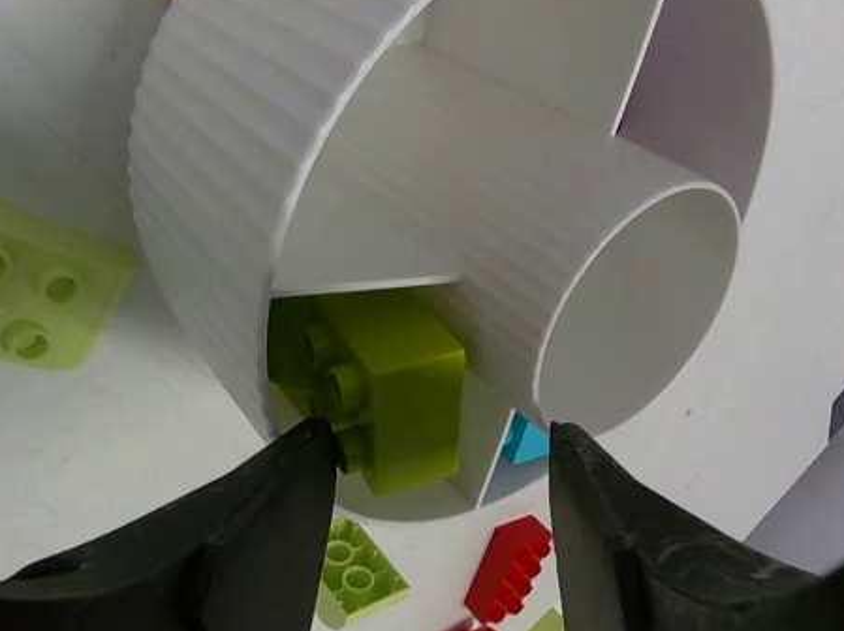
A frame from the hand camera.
**Question:** In a camera frame with z pointing forward, is the z-offset from the red lego @ (519, 545) to the lime-green lego @ (0, 282) negative or positive?
**Answer:** negative

**Question:** If the image were flipped only top to bottom, which side of the lime-green lego @ (0, 282) would the lime brick @ (359, 581) be on, left or right?
**Answer:** right

**Question:** If grasping right here misses the lime-green lego @ (0, 282), was the gripper too far to the left or right in the camera view?
**Answer:** right

**Question:** With a depth crop keeping only points farther than some threshold, which of the lime-green lego @ (0, 282) or the red lego @ (519, 545) could be kept while the other is removed?
**Answer:** the red lego

**Question:** Pushing the lime brick @ (359, 581) away from the red lego @ (519, 545): left or right, camera view?
**Answer:** left

